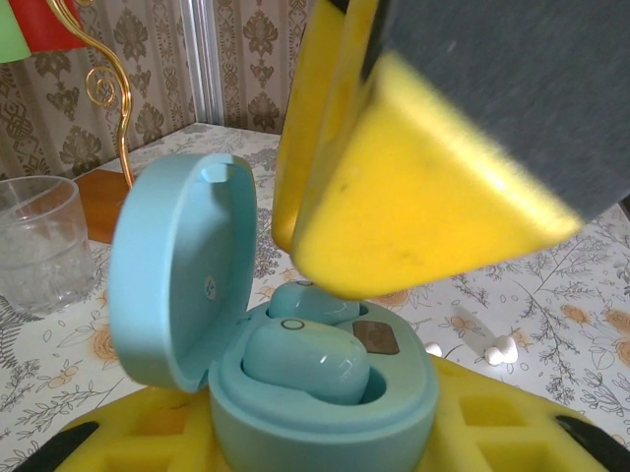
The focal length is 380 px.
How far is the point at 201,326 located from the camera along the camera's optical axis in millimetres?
77

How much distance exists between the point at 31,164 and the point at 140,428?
549 mm

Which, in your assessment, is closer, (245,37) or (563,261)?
(563,261)

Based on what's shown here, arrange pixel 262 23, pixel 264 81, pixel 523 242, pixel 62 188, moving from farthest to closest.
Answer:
pixel 264 81, pixel 262 23, pixel 62 188, pixel 523 242

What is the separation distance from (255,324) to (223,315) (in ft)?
0.044

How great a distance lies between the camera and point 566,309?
335 millimetres

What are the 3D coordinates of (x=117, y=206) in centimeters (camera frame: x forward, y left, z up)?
(42.6, 22.4, 3.4)

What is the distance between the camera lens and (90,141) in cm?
55.4

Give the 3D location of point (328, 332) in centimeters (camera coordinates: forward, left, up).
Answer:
(6.2, -0.2, -1.6)

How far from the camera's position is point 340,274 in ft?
0.197

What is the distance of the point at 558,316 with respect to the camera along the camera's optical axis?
0.328 metres

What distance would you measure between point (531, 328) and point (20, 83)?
60.5 centimetres

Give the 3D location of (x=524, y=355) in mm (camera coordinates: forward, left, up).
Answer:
(291, -157, -91)

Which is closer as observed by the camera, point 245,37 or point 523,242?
point 523,242

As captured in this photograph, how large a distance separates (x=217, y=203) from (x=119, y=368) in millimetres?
243

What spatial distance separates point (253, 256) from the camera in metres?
0.102

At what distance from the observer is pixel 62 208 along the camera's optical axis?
28.1cm

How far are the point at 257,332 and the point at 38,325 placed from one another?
0.322 metres

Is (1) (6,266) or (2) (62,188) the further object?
(2) (62,188)

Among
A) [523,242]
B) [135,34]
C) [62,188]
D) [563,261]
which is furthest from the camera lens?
[135,34]

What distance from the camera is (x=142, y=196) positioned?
5.1 centimetres

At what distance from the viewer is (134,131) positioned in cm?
62.7

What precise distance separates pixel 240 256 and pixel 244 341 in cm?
3.4
